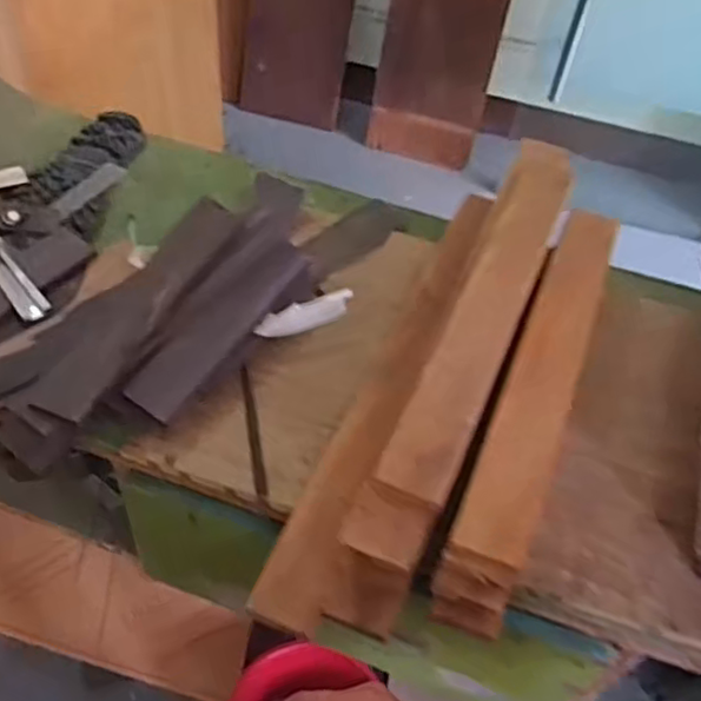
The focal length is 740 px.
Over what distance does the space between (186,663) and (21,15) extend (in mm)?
1225

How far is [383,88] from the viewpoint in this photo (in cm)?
275.7

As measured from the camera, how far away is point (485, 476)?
1.897ft

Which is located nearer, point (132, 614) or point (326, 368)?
point (326, 368)

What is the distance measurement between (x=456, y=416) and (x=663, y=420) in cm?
25.6

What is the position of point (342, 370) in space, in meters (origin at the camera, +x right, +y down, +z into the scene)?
(-0.009, 0.022, 0.733)

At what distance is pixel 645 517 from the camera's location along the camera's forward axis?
0.65 metres

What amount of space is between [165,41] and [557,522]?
1582 millimetres

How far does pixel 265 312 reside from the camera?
737 millimetres

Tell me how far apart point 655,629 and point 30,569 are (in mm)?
1330

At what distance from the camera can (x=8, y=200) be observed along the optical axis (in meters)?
0.84

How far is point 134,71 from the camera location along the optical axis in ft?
5.76

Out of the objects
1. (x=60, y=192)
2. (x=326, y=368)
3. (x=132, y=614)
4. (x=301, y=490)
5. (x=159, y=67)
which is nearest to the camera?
(x=301, y=490)

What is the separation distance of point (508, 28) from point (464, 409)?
2.25m

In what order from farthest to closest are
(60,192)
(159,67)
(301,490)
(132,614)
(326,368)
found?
1. (159,67)
2. (132,614)
3. (60,192)
4. (326,368)
5. (301,490)

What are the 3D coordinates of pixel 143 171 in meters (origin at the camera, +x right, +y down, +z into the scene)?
(-0.256, -0.216, 0.941)

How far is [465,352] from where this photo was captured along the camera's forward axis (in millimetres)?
649

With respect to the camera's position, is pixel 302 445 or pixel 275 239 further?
pixel 275 239

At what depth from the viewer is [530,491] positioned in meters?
0.58

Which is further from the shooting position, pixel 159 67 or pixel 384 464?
pixel 159 67

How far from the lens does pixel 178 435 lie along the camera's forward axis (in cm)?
67.3

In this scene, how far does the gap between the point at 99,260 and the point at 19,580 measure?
100.7 centimetres

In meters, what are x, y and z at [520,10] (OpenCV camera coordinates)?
(0.527, -1.048, 2.501)
